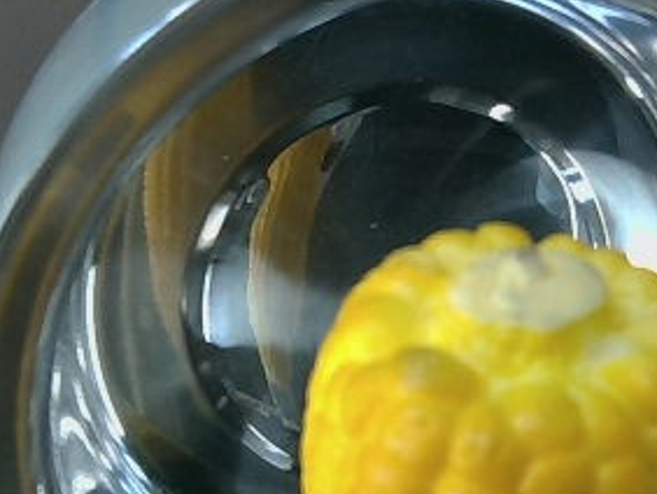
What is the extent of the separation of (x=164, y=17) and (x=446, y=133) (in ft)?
0.409

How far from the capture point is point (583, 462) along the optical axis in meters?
0.107

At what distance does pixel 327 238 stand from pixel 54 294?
111 millimetres

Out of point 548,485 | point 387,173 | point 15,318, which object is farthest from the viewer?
point 387,173

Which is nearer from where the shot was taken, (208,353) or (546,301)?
(546,301)

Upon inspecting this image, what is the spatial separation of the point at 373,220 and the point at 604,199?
0.074 m

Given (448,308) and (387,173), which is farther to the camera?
(387,173)

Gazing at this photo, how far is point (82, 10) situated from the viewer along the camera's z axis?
33.8 centimetres

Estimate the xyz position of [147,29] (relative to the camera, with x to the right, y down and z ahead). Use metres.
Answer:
(-0.036, -0.044, 0.221)

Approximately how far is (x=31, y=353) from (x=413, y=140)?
0.137 metres

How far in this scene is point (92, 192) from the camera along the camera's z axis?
0.226 metres

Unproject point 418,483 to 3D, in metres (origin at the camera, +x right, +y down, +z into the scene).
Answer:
(0.009, 0.024, 0.111)

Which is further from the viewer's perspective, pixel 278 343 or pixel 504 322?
pixel 278 343

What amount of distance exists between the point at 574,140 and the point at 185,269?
0.124 metres

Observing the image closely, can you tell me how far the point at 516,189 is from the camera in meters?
0.335

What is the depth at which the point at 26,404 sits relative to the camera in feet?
0.778

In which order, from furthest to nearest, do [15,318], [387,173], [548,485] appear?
1. [387,173]
2. [15,318]
3. [548,485]

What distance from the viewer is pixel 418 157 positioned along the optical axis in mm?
325

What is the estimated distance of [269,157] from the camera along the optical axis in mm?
315

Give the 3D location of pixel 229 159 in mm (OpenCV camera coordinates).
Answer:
(-28, -25, 312)

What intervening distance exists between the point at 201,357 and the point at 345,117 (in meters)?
0.084

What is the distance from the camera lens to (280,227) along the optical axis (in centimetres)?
32.3

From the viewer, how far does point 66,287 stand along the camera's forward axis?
0.235 m
